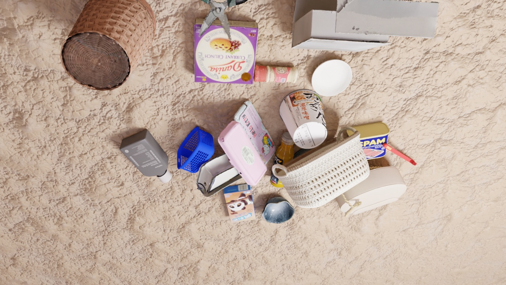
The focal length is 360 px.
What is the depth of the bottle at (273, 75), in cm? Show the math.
Endpoints: (254, 73), (298, 75)
Actual size ~ 11.0 cm
Apparent size = sqrt((298 - 254)**2 + (75 - 73)**2) = 44 px
Distance = focal length * actual size / apparent size = 360 * 11.0 / 44 = 90.0 cm
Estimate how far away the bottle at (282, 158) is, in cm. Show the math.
Endpoints: (290, 135), (272, 185)
Actual size ~ 15.8 cm
Apparent size = sqrt((290 - 272)**2 + (185 - 135)**2) = 53 px
Distance = focal length * actual size / apparent size = 360 * 15.8 / 53 = 107.3 cm
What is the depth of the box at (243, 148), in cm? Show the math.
Endpoints: (246, 101), (255, 185)
Actual size ~ 22.9 cm
Apparent size = sqrt((255 - 246)**2 + (185 - 101)**2) = 84 px
Distance = focal length * actual size / apparent size = 360 * 22.9 / 84 = 98.1 cm
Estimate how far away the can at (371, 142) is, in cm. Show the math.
Endpoints: (371, 122), (371, 159)
Actual size ~ 10.7 cm
Apparent size = 159 - 122 = 37 px
Distance = focal length * actual size / apparent size = 360 * 10.7 / 37 = 104.1 cm
